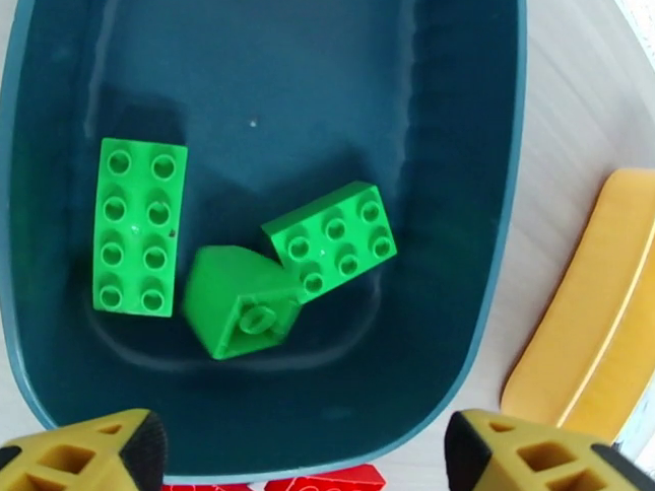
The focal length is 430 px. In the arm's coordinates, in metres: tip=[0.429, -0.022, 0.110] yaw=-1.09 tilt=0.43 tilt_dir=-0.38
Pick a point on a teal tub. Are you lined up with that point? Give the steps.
Teal tub: pixel (279, 38)
Where the gripper would land: (235, 333)
Offset right in the image ≈ 0.024 m
Offset up in the image ≈ 0.114 m
Image right, in the arm's axes = (cos(yaw), sin(yaw)) = (cos(-1.09), sin(-1.09)) = (0.462, -0.887)
Image up, in the arm's axes = (-sin(yaw), cos(yaw)) = (0.887, 0.462)
Move = offset right × image right + offset up × image up = 0.024 × (0.462, -0.887) + 0.114 × (0.887, 0.462) = (0.112, 0.031) m
Goal = tip + move = (0.429, -0.022) + (0.112, 0.031) = (0.541, 0.009) m
Distance to move = √(0.112² + 0.031²) = 0.116 m
Lined up (within 0.02 m)? 0.116 ≥ 0.02, so no
